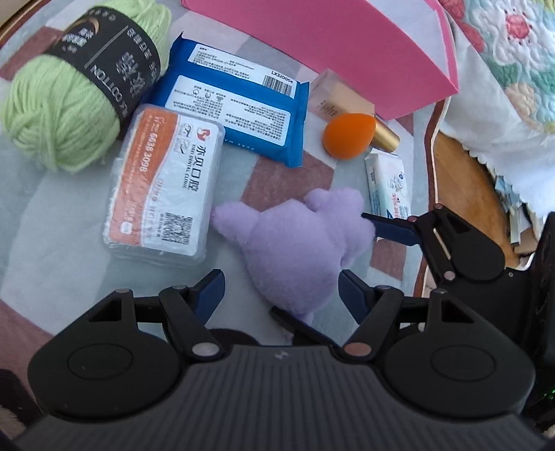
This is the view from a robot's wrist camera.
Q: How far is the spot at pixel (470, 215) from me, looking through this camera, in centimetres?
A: 40.0
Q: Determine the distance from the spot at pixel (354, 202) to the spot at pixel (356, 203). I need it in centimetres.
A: 0.2
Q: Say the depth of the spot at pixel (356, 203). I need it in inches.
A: 7.1
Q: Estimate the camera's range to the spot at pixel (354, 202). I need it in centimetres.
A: 18.1
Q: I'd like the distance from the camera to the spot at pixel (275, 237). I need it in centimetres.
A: 15.1
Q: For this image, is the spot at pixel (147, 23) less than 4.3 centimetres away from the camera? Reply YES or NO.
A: NO
